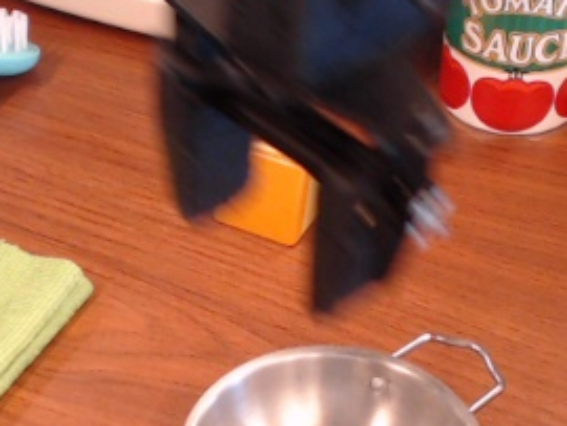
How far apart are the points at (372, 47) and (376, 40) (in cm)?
0.2
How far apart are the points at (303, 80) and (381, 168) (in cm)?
2.8
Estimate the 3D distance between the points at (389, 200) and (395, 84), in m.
0.027
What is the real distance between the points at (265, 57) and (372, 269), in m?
0.063
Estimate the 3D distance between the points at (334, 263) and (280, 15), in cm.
6.1
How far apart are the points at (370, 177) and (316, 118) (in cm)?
3.2
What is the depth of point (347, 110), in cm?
29.2
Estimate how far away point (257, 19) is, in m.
0.300
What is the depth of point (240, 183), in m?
0.369
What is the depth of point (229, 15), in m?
0.308
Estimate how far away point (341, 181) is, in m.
0.299
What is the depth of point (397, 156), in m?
0.298
